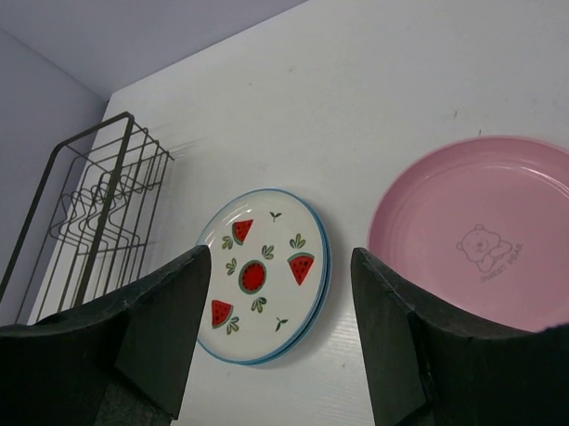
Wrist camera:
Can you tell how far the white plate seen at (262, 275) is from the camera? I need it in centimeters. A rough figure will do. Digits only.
44

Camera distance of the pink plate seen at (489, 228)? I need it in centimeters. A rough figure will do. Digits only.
32

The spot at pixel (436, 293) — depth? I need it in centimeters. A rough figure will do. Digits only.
33

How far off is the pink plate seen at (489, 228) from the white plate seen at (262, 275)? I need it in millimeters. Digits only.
248

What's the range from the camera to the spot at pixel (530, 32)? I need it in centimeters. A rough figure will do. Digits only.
37

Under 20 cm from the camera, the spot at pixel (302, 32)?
No.

